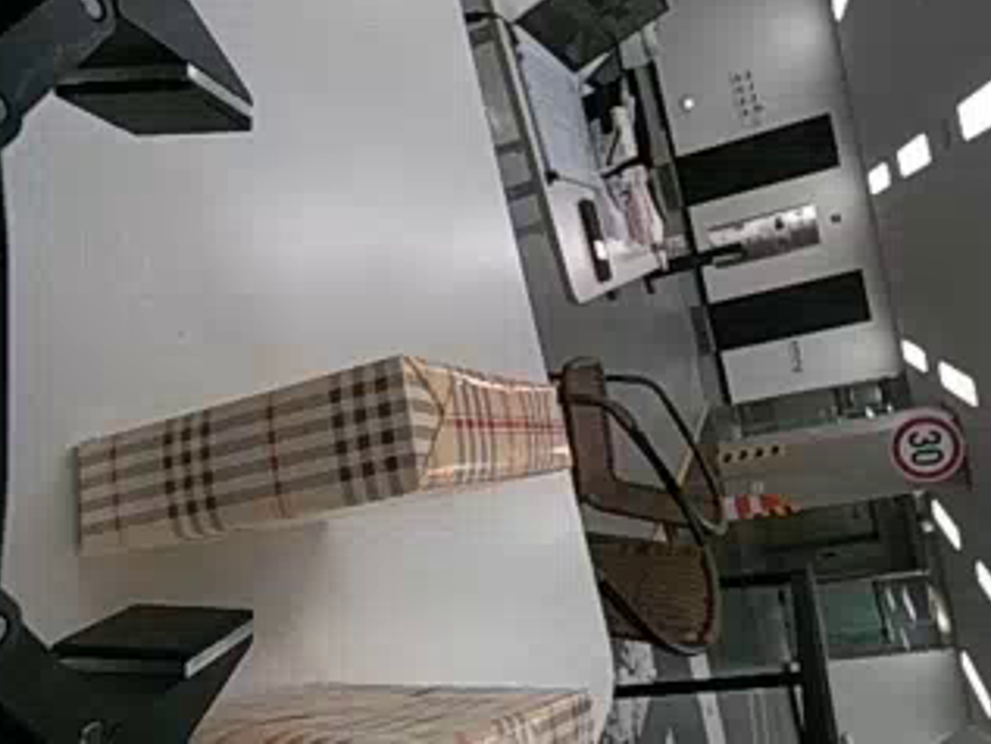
The real-world width of the plaid box is close to 3.0 centimeters.
The plaid box appears at a camera distance of 15.9 centimeters.
